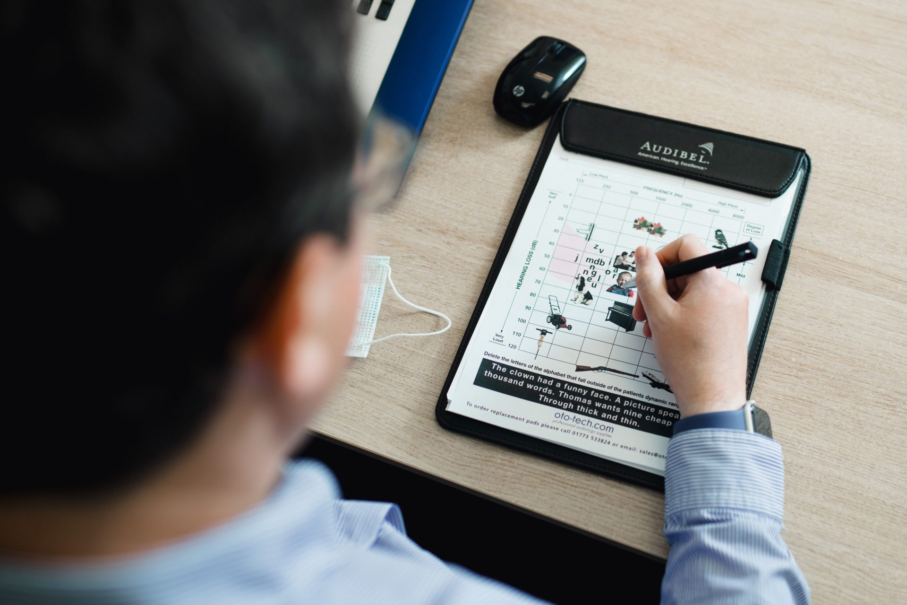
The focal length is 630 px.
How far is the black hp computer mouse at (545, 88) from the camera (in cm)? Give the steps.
Edges: (564, 41), (507, 121)
Real size ≈ 12.9 cm
Apparent size = √((564 - 507)² + (121 - 41)²) = 98 px
Distance = focal length × real size / apparent size = 630 × 12.9 / 98 = 82.9 cm
